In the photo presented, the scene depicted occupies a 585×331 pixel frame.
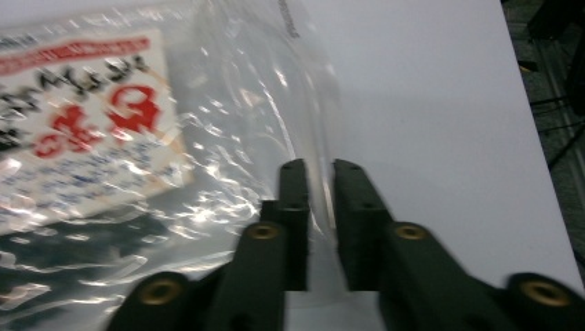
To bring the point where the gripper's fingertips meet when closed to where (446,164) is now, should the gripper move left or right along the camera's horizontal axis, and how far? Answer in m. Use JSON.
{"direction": "right", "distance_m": 0.059}

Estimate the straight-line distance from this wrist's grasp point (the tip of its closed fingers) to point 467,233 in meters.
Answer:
0.062

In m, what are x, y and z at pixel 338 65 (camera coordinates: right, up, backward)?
(0.026, 0.055, -0.164)

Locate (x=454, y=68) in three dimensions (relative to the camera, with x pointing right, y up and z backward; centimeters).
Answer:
(8.8, 5.3, -16.0)

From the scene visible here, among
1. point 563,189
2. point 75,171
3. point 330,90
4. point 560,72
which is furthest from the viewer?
point 560,72

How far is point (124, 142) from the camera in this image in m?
0.126

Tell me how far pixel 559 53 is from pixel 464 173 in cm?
128.3

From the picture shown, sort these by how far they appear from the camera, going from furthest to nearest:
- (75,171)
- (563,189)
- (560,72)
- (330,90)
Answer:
1. (560,72)
2. (563,189)
3. (330,90)
4. (75,171)

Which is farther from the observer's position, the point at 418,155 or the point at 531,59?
the point at 531,59

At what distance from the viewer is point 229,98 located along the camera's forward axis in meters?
0.155

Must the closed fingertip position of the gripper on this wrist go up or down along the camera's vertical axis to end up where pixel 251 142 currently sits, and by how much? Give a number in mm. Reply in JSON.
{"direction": "up", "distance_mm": 19}

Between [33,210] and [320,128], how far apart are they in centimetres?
11.2

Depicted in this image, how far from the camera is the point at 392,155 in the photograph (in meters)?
0.134

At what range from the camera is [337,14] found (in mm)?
188

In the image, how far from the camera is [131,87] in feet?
0.469

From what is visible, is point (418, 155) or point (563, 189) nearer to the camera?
point (418, 155)

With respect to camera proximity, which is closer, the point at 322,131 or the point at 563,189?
the point at 322,131

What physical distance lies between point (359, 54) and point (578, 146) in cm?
113.9

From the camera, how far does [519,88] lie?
151 millimetres

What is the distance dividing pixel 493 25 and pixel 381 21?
6.5cm

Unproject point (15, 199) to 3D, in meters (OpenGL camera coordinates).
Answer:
(-0.102, -0.012, -0.110)

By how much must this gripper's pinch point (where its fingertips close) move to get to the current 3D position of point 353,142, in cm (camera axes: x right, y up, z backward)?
(1.8, 1.8, -1.7)

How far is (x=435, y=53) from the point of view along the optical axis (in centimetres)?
16.7

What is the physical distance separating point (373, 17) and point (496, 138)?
0.339 ft

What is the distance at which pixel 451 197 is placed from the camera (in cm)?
12.3

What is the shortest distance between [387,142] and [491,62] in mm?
83

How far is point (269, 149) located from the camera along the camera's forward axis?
137mm
